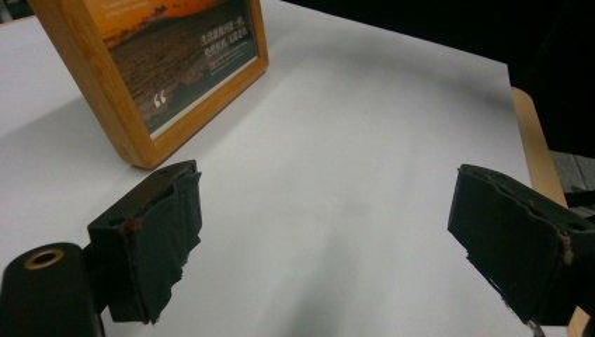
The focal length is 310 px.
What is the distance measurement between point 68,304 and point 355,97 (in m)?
0.28

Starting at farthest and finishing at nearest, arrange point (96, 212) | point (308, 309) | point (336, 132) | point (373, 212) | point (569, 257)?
point (336, 132), point (373, 212), point (96, 212), point (308, 309), point (569, 257)

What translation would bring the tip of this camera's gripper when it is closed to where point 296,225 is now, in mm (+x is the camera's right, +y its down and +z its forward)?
(-10, 27, 70)

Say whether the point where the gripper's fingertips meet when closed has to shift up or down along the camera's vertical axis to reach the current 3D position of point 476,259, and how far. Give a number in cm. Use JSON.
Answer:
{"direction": "down", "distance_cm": 1.8}

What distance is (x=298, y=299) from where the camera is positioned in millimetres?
152

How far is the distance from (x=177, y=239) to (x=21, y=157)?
0.18m

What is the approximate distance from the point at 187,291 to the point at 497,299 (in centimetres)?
16.6

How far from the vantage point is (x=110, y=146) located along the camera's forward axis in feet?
0.68

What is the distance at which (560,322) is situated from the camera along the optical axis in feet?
0.21

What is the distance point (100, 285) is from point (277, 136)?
18.5 cm

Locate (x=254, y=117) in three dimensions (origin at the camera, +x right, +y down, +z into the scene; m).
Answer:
(-0.036, -0.043, 0.254)

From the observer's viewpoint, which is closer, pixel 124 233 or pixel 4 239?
pixel 124 233

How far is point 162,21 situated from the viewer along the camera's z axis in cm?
19.0

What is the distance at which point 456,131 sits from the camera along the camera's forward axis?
11.17 inches

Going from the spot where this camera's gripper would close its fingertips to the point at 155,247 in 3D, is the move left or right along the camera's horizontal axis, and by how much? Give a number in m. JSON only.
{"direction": "left", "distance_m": 0.043}

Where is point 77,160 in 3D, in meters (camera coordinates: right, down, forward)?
(-0.141, -0.005, 0.194)

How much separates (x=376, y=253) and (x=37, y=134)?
236mm

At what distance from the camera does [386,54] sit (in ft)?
1.27

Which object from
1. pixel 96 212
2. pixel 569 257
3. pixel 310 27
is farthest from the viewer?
pixel 310 27

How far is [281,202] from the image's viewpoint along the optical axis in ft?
0.64

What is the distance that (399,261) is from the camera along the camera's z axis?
176 millimetres

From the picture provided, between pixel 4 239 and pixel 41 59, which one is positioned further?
pixel 41 59

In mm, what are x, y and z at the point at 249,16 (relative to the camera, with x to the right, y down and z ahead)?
(-43, -136, 270)

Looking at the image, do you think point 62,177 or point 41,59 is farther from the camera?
point 41,59

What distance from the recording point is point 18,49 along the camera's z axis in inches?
10.87

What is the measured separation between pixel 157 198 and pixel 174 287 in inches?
3.65

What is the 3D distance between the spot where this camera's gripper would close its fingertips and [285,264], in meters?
0.07
